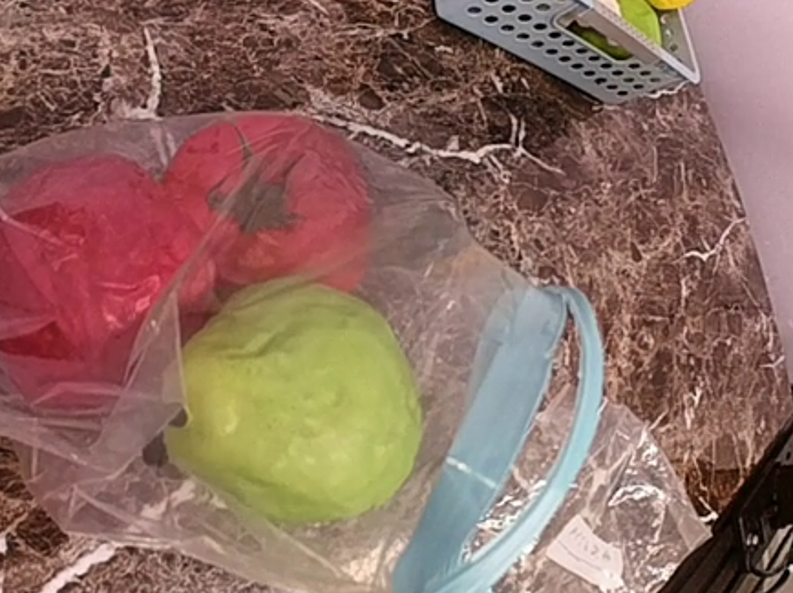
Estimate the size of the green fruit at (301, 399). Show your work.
Real size: about 6.5 cm
Edges: (278, 524), (323, 287)
Size in the image = sqrt((323 - 278)^2 + (524 - 287)^2) = 241 px
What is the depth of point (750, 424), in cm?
54.1
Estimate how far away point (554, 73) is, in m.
0.431
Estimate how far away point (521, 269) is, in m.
0.371
